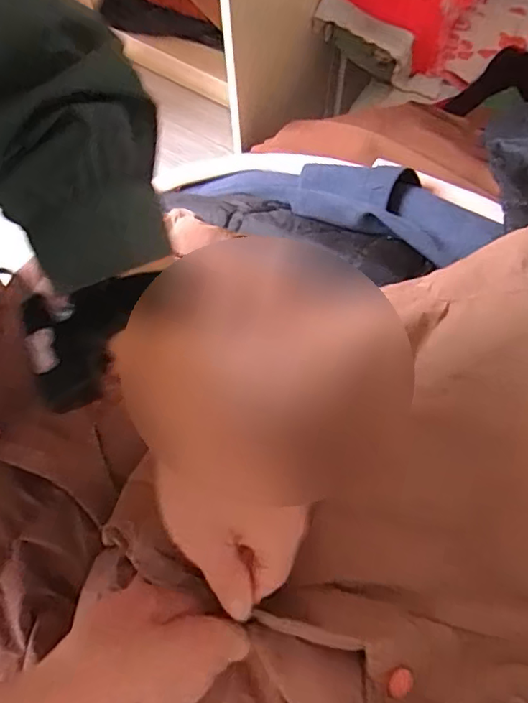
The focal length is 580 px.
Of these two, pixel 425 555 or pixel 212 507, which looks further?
pixel 425 555

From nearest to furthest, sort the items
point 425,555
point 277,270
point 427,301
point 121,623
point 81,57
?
point 81,57 → point 121,623 → point 425,555 → point 427,301 → point 277,270

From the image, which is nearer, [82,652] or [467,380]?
[82,652]

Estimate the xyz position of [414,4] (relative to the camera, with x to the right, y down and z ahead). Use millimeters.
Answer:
(249, -575, 883)

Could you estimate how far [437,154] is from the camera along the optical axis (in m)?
0.734

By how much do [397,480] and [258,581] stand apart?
110 mm

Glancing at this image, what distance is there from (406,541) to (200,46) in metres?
1.378

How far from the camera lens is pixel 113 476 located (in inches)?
18.96

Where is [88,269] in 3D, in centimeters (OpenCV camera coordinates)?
(-10.3, -5.2, 34.5)

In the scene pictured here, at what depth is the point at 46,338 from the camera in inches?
13.55

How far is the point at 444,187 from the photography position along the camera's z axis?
67.8 centimetres

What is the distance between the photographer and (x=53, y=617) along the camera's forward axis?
0.461 m

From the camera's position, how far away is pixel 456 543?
0.374m

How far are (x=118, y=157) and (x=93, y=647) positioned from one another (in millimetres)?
256

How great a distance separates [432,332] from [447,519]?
0.139 meters

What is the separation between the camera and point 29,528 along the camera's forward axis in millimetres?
478

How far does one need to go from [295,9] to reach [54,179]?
878 mm

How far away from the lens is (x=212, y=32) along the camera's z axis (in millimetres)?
1386

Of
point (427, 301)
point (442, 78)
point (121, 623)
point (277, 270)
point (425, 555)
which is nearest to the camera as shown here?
point (121, 623)

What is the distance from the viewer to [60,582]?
18.32 inches

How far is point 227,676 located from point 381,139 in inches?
25.42

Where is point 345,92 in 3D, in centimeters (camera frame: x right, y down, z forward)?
(16.2, -51.0, 107.1)

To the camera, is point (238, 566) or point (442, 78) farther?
point (442, 78)
